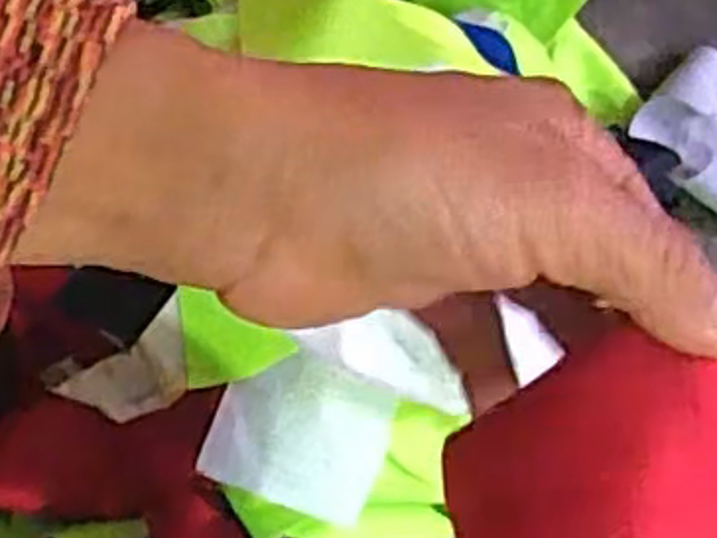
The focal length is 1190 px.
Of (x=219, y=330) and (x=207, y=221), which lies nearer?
(x=207, y=221)

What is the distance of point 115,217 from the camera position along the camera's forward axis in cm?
23.8

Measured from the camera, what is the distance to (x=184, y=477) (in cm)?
55.4

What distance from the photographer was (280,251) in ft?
0.787

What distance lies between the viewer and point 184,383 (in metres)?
0.519

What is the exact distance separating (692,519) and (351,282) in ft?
0.267

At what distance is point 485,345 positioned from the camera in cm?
31.9

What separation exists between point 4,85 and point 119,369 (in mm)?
333

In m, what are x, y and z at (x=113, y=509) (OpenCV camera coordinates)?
(-0.119, 0.115, 0.577)

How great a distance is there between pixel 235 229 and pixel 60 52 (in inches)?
1.95

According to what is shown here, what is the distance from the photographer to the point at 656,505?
0.247m

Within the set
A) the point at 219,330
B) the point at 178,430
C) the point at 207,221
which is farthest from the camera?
the point at 178,430

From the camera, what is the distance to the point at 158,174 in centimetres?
23.4

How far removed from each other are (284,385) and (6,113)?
0.894ft

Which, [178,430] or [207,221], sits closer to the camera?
[207,221]

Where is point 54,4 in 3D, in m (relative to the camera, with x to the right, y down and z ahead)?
(-0.060, -0.052, 0.228)

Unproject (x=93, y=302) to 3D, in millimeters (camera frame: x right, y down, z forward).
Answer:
(-131, 17, 584)

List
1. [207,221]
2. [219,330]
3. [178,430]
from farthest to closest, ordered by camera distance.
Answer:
[178,430] → [219,330] → [207,221]

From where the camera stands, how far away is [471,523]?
0.270m

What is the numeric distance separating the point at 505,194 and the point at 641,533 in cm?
7.2

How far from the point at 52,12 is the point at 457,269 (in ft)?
0.312

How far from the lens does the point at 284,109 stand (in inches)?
8.93
